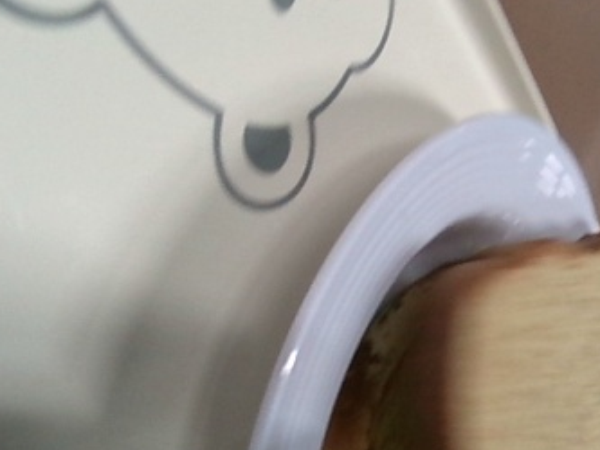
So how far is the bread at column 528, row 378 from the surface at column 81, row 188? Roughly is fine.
About 131 mm
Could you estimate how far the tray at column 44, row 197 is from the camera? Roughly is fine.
About 143 mm
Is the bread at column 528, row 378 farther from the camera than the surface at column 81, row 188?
Yes
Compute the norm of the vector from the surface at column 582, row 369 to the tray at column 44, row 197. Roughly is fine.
About 167 mm
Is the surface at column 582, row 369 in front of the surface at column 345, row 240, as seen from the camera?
No
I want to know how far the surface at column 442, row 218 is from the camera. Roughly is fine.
About 192 mm
